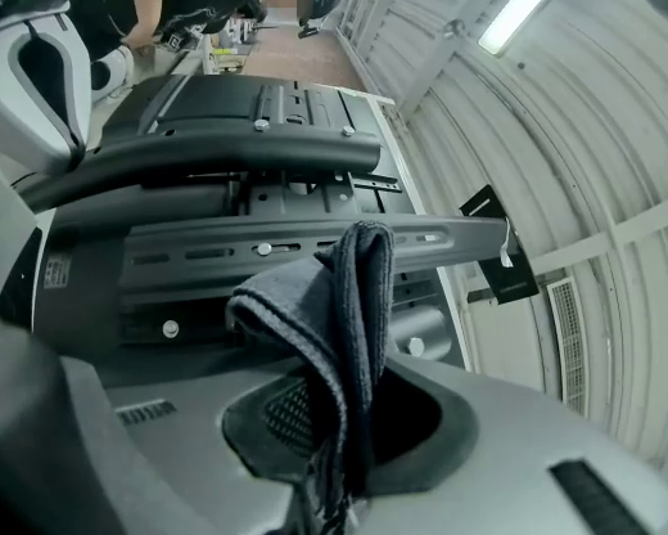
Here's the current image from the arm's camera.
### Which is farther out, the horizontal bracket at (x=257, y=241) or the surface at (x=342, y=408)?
horizontal bracket at (x=257, y=241)

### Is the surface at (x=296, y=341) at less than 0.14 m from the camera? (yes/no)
Yes

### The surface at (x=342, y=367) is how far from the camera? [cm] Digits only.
7.8

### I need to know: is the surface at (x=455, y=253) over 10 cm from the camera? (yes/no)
Yes

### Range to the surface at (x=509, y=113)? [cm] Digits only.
85.7

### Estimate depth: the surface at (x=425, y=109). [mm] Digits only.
1649

